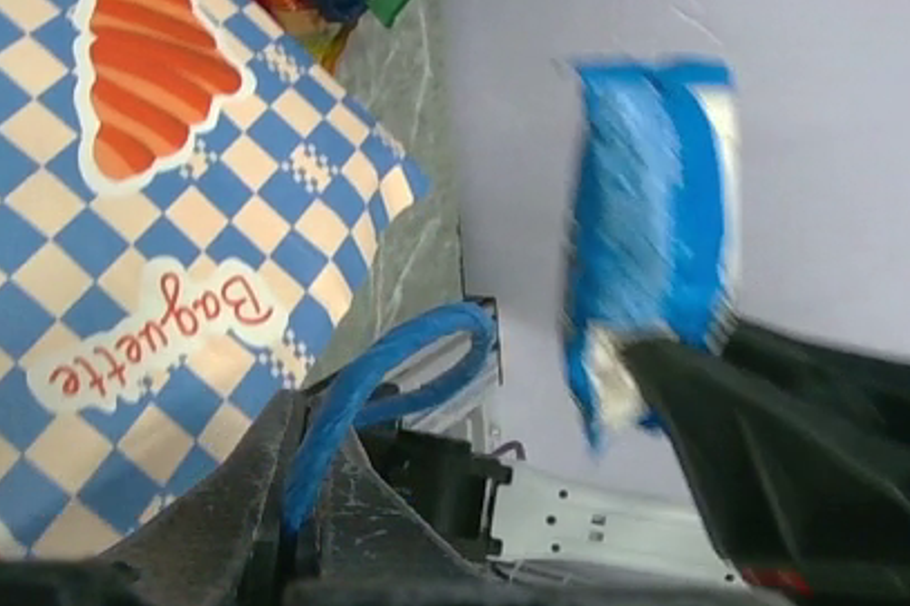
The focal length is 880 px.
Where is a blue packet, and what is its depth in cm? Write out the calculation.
Position in the image: (653, 244)
Opposite edges: (569, 252), (738, 252)
Size in pixels = 738 − 569 = 169 px
Physical size ≈ 4.6 cm
Distance from the camera = focal length × physical size / size in pixels = 880 × 4.6 / 169 = 24.0 cm
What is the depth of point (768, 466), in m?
0.254
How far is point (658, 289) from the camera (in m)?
0.249
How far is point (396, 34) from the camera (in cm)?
71.1
